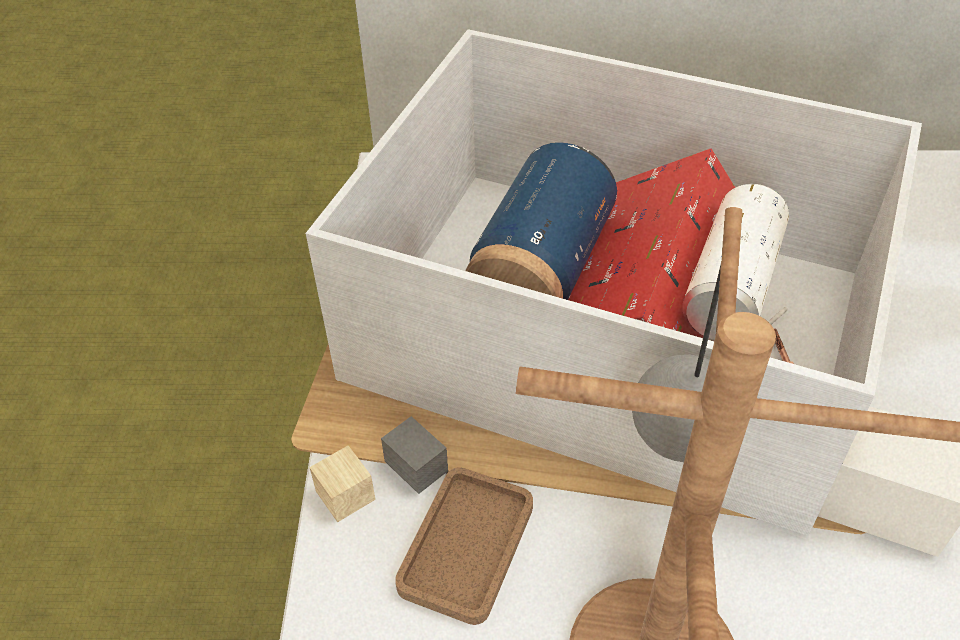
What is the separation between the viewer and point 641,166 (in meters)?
0.90

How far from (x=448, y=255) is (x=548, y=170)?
0.669 feet

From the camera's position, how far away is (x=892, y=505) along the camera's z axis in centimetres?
67.1

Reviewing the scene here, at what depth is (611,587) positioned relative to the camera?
2.189 ft

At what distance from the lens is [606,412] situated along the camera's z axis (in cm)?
69.6

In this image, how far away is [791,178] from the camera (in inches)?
33.07

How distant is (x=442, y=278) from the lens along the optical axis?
2.173 feet

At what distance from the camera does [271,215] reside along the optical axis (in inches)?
93.22

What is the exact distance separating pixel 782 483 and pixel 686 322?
0.436 ft

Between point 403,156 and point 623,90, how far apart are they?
0.21 meters

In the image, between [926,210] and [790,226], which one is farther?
[926,210]

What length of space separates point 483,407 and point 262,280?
1554mm

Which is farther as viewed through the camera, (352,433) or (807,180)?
(807,180)

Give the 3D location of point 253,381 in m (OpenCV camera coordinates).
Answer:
(-0.482, 0.131, 2.008)

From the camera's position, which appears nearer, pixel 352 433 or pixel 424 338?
pixel 424 338

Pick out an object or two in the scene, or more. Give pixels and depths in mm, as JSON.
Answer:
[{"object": "block", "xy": [343, 483], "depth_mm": 705}, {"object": "tray", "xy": [465, 546], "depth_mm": 703}]

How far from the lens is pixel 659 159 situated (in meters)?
0.88

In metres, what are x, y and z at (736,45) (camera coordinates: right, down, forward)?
(0.299, -0.320, 1.102)
